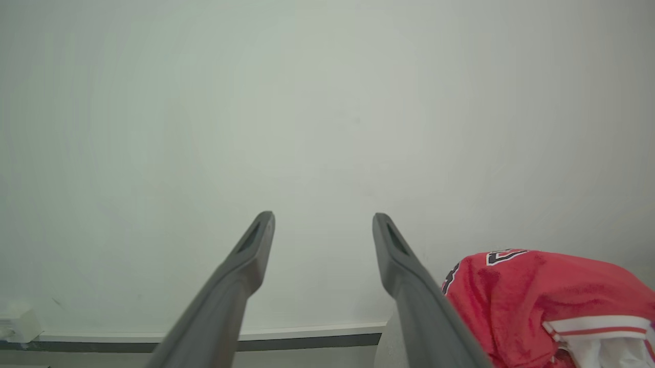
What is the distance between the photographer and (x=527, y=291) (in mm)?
211

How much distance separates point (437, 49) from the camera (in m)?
0.465

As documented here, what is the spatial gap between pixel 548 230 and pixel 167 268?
934 mm

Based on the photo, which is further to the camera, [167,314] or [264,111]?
[167,314]

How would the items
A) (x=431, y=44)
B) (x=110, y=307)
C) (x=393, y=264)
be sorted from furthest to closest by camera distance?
(x=110, y=307)
(x=431, y=44)
(x=393, y=264)

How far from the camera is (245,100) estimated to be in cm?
50.5

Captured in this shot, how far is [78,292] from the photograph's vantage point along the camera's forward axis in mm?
658

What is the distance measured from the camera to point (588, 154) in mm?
512

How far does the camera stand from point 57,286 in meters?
0.656

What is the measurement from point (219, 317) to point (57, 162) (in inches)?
30.65

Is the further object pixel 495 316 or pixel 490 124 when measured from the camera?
pixel 490 124

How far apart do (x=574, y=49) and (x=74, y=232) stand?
1.184 metres

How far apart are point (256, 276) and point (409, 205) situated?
52.3cm

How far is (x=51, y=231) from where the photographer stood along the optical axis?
1.987ft

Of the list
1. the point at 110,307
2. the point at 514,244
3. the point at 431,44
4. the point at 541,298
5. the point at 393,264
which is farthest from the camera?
the point at 110,307

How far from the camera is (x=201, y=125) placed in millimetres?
522

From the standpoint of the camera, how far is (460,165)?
20.91 inches

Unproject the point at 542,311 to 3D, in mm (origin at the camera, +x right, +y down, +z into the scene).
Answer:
(183, 90, 202)

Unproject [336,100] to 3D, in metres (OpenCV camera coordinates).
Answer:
(0.021, -0.207, 0.500)

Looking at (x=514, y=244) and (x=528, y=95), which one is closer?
(x=528, y=95)

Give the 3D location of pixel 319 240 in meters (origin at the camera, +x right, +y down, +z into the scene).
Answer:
(-0.015, 0.088, 0.594)

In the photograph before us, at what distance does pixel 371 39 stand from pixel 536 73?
33.3cm

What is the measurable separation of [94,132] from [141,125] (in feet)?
0.376
